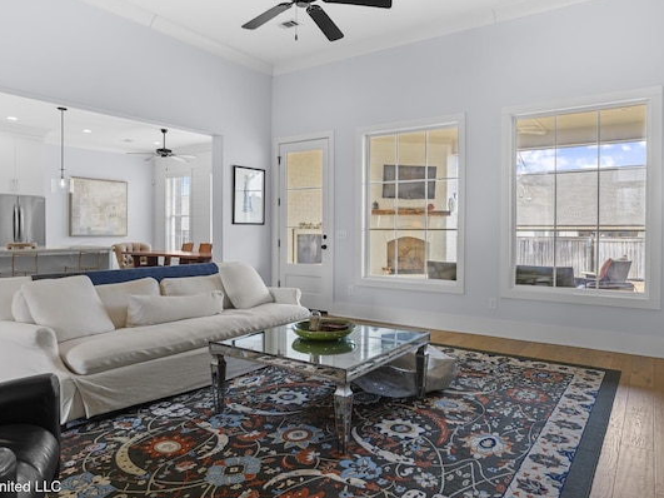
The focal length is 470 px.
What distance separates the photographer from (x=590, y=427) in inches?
102

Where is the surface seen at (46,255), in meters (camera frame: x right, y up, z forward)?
(-4.15, -0.10, 7.05)

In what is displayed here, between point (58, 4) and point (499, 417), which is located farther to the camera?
point (58, 4)

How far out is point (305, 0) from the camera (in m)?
3.41

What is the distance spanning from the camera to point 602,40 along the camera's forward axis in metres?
4.15

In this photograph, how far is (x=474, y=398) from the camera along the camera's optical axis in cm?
302

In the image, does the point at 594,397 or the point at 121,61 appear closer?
the point at 594,397

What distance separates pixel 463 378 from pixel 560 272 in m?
1.81

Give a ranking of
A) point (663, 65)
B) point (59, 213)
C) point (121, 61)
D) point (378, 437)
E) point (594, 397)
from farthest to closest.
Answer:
point (59, 213)
point (121, 61)
point (663, 65)
point (594, 397)
point (378, 437)

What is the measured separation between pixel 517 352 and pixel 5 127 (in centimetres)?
880

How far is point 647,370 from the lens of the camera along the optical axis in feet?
11.8

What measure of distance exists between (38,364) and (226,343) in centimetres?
105

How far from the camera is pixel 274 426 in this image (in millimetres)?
2623

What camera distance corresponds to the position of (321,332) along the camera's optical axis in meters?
2.78

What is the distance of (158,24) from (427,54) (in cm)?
291

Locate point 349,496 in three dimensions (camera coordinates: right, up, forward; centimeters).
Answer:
(7, -101, 193)

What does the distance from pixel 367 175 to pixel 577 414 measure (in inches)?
144

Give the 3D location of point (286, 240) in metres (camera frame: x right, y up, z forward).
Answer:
(-0.61, 0.11, 6.47)

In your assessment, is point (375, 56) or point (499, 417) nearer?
point (499, 417)

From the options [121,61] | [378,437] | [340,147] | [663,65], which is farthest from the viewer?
[340,147]

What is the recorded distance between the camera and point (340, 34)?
3.79 m

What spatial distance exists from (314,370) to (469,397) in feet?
4.11

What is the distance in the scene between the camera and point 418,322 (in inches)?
208
